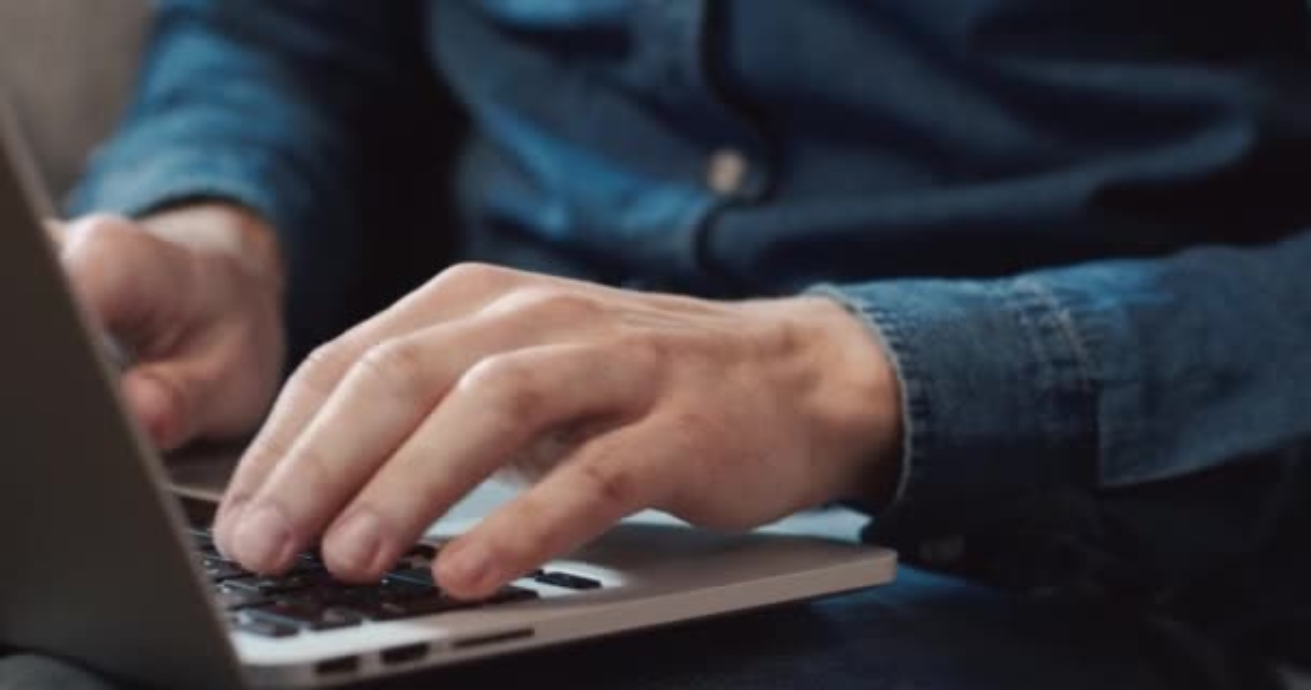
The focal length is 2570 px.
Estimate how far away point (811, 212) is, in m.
0.96
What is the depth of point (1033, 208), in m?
0.93
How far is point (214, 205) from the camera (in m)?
1.04
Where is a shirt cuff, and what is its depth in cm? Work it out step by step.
Location: (980, 402)
Edges: (964, 281), (992, 525)
Span in the image = sqrt((992 - 964)**2 + (525 - 281)**2) = 246 px
Actual span ~ 7.5 cm
Distance from the camera = focal length * actual span / span in the image = 2570 * 7.5 / 246 = 78.4 cm
